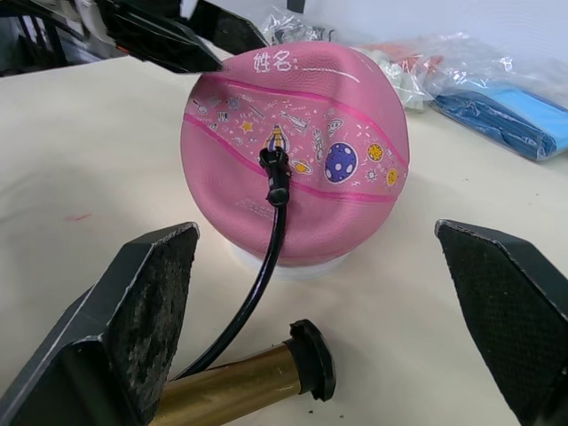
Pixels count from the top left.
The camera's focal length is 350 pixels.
Out of point (485,90) and point (540,389), closest to the camera is point (540,389).
The depth of point (58,229) is 298mm.
Going straight from point (332,196) to point (58,229) covers 244mm.
Between point (332,196) and point (224,370), the one closer to the camera is point (224,370).
Relative to the camera, point (371,163) sits at a depth of 211mm.
The camera is separated from point (199,47) by 205mm.
